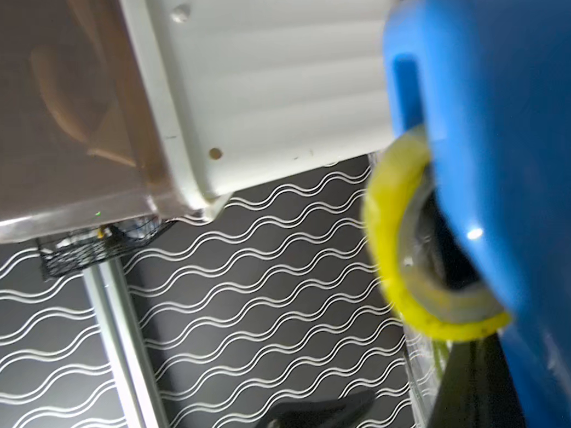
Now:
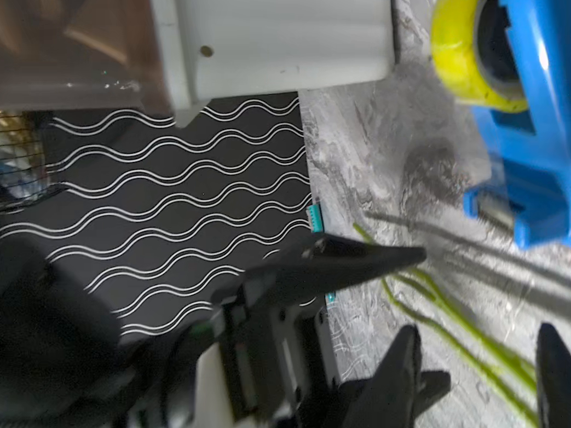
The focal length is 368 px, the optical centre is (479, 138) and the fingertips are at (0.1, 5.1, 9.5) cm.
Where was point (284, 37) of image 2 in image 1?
[293, 122]
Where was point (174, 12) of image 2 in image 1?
[177, 123]
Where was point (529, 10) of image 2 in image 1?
[473, 239]
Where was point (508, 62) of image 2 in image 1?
[467, 266]
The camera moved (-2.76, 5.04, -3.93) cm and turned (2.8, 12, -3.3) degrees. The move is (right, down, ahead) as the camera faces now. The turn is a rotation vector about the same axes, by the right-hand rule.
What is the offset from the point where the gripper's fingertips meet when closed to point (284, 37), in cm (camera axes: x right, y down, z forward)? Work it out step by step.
Match in image 1: (293, 122)
Lens distortion: small
With the camera's turn undone = (293, 122) rotated by (-2.8, -12, 3.3) degrees = (184, 124)
Shift in x = 184 − 284 = -100 px
Pixels from centre = 184 − 479 = -295 px
Depth = (focal length × move right − pixels from centre × move ahead) / shift = (368 × (-2.76) − (-295) × (-3.93)) / (-100) = (-1015.68 − 1159.35) / (-100) = -2175.03 / (-100) = 21.8 cm
Right of the camera ≈ -11.5 cm
Down from the camera ≈ -5.6 cm
Offset = (right, down, depth) − fingertips = (-11.5, -5.6, 21.8) − (0.1, 5.1, 9.5) = (-11.6, -10.7, 12.3) cm
Between the fingers? no
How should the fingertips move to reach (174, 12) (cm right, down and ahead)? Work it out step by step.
Match in image 1: (177, 123)
Lens distortion: small
With the camera's turn undone = (177, 123) rotated by (-2.8, -12, 3.3) degrees = (21, 116)
Shift in x = 21 − 174 = -153 px
Pixels from centre = 21 − 479 = -458 px
Depth = (focal length × move right − pixels from centre × move ahead) / shift = (368 × (-2.76) − (-458) × (-3.93)) / (-153) = (-1015.68 − 1799.94) / (-153) = -2815.62 / (-153) = 18.4 cm
Right of the camera ≈ -15.3 cm
Down from the camera ≈ -5.8 cm
Offset = (right, down, depth) − fingertips = (-15.3, -5.8, 18.4) − (0.1, 5.1, 9.5) = (-15.4, -10.9, 8.9) cm
Between the fingers? no
